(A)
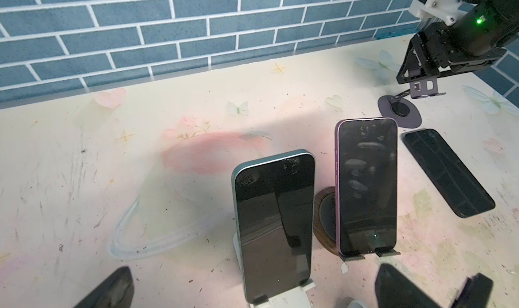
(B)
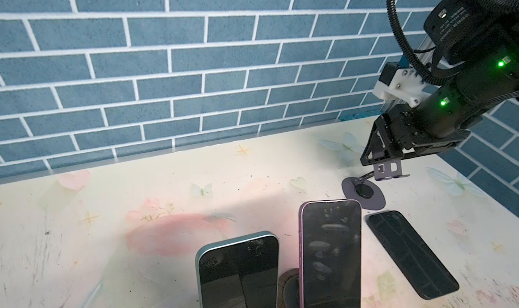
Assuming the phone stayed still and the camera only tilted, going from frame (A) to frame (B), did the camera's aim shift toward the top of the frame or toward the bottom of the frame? toward the top of the frame
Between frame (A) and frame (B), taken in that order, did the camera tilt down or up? up
